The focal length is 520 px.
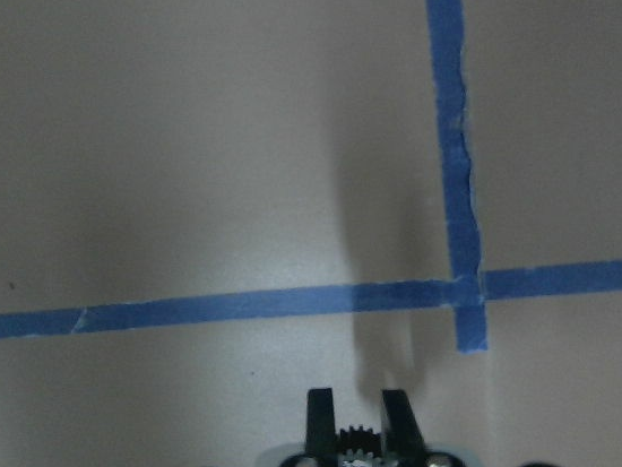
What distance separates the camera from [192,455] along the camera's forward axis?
0.664 ft

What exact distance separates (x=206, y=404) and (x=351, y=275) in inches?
2.96

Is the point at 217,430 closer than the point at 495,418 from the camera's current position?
No

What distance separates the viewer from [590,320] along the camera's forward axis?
0.537 feet

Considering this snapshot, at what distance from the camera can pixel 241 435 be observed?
0.645 ft

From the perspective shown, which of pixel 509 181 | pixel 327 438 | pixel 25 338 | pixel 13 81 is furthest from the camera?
pixel 25 338

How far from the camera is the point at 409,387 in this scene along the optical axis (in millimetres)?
180

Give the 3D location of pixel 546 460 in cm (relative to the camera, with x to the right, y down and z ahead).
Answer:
(8.1, 7.8, 17.8)

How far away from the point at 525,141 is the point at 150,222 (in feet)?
0.409

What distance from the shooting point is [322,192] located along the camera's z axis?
0.169m

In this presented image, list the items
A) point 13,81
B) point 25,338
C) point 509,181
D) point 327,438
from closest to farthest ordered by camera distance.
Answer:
point 327,438 → point 509,181 → point 13,81 → point 25,338

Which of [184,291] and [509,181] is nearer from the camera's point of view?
[509,181]

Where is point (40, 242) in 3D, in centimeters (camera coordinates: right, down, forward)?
(-9.8, 0.3, 19.2)

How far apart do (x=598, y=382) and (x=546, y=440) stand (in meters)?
0.027

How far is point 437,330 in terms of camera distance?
0.568 ft

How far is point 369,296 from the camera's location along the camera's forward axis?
0.174 meters

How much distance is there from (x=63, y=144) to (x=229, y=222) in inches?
2.49

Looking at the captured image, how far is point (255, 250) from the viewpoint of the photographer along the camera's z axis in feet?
0.583

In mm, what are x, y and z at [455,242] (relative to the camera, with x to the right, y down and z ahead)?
(46, 3, 165)

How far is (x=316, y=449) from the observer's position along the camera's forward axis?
0.123m

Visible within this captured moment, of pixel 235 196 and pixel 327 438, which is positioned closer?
pixel 327 438

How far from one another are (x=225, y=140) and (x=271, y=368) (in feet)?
0.266
